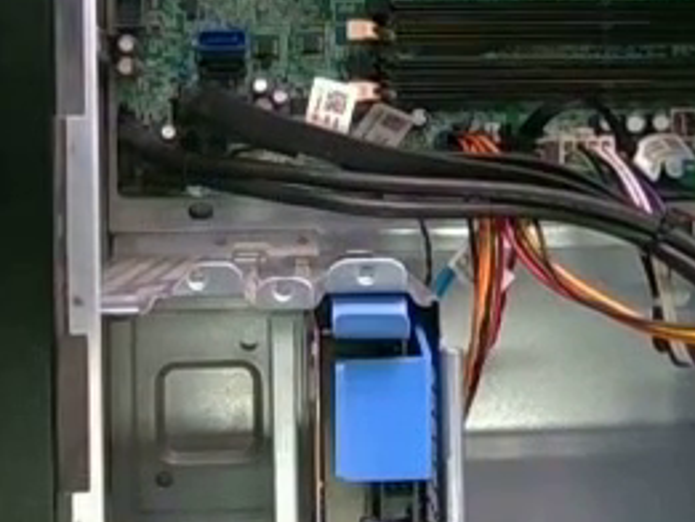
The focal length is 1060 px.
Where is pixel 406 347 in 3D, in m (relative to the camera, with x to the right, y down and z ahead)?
(0.013, 0.019, 0.239)

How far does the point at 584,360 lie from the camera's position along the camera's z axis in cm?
39.3

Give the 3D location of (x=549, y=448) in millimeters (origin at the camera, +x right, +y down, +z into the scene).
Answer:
(74, 68, 394)

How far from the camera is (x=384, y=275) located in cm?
22.9

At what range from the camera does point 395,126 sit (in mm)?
310

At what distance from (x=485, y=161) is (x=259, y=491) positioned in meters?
0.15

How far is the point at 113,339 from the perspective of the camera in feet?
1.25

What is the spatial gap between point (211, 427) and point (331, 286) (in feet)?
0.56

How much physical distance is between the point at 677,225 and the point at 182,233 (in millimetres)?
167

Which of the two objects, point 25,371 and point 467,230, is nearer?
point 25,371

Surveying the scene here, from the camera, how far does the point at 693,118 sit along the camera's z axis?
0.36 metres

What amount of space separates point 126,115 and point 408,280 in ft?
0.53

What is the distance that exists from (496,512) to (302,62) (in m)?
0.18

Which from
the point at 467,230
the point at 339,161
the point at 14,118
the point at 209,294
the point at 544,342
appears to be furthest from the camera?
the point at 544,342

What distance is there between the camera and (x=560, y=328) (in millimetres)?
392

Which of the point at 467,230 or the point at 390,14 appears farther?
the point at 390,14

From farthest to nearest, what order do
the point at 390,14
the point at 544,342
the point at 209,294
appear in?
1. the point at 544,342
2. the point at 390,14
3. the point at 209,294

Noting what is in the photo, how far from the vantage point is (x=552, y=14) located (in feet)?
1.19

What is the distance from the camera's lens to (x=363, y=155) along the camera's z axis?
0.29 m

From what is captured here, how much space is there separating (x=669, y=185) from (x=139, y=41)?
19.2cm

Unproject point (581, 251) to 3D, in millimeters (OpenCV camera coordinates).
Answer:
(87, -4, 391)

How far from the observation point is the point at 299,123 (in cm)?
29.7

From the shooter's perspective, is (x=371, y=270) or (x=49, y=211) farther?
(x=371, y=270)
